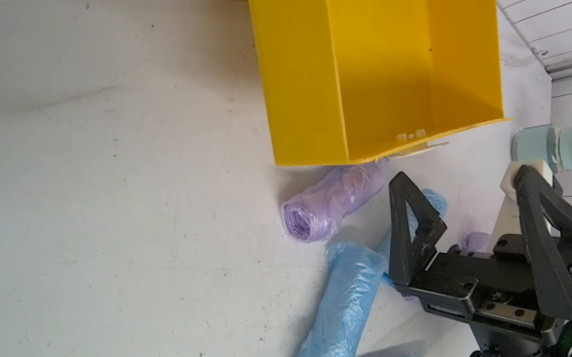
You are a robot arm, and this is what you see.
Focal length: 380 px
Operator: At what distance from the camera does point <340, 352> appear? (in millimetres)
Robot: 286 millimetres
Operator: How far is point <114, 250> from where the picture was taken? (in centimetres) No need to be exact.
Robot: 23 centimetres
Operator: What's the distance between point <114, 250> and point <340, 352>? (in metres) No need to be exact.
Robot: 0.17 metres
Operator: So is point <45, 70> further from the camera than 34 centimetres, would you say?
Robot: no
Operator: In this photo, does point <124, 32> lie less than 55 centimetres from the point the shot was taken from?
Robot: yes
